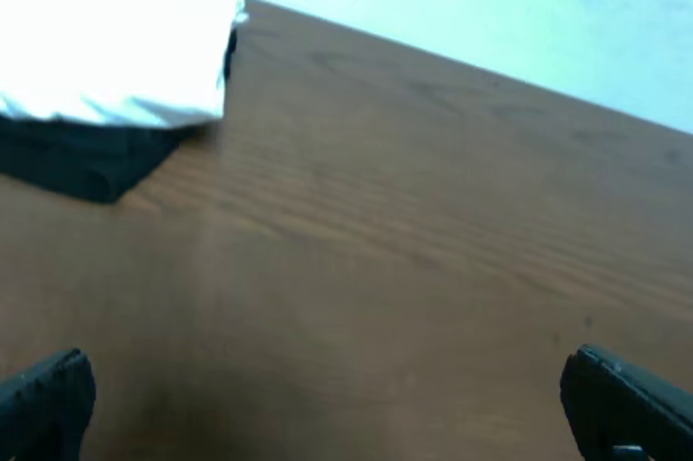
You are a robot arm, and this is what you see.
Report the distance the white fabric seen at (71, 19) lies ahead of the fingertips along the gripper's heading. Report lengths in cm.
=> 22.4 centimeters
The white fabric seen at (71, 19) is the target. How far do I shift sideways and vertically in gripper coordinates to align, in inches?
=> 5.7 inches to the left, 1.5 inches up
